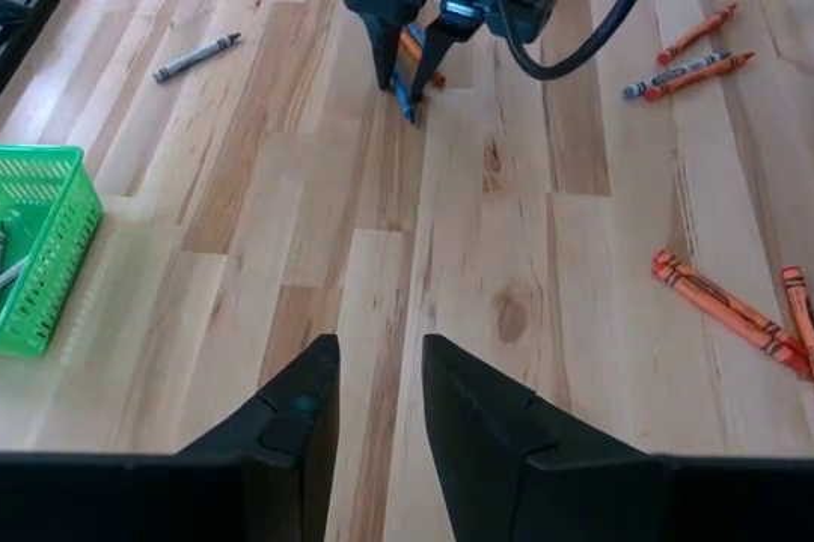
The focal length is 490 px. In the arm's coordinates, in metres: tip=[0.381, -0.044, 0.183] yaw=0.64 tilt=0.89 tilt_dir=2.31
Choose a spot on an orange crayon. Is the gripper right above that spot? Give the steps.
Orange crayon: pixel (795, 285)
Going straight down, the gripper lands at: (401, 482)
Gap right in the image ≈ 0.241 m
Gap up in the image ≈ 0.104 m
Image right, in the arm's axes = (cos(yaw), sin(yaw)) = (cos(0.64), sin(0.64)) = (0.802, 0.597)
Image up, in the arm's axes = (-sin(yaw), cos(yaw)) = (-0.597, 0.802)
Move = gap right · image right + gap up · image up = 0.241 · (0.802, 0.597) + 0.104 · (-0.597, 0.802) = (0.131, 0.227) m
New position = tip + move = (0.381, -0.044) + (0.131, 0.227) = (0.512, 0.183) m
Distance to move = √(0.131² + 0.227²) = 0.262 m
Lined up (within 0.02 m)? 0.262 ≥ 0.02, so no
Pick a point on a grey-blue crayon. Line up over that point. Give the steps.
Grey-blue crayon: pixel (225, 42)
Going straight down, the gripper lands at: (401, 482)
Gap right in the image ≈ -0.141 m
Gap up in the image ≈ 0.380 m
Image right, in the arm's axes = (cos(yaw), sin(yaw)) = (cos(0.64), sin(0.64)) = (0.802, 0.597)
Image up, in the arm's axes = (-sin(yaw), cos(yaw)) = (-0.597, 0.802)
Move = gap right · image right + gap up · image up = -0.141 · (0.802, 0.597) + 0.380 · (-0.597, 0.802) = (-0.340, 0.221) m
New position = tip + move = (0.381, -0.044) + (-0.340, 0.221) = (0.041, 0.177) m
Distance to move = √((-0.340)² + 0.221²) = 0.406 m
Already lined up (within 0.02 m)? 0.406 ≥ 0.02, so no
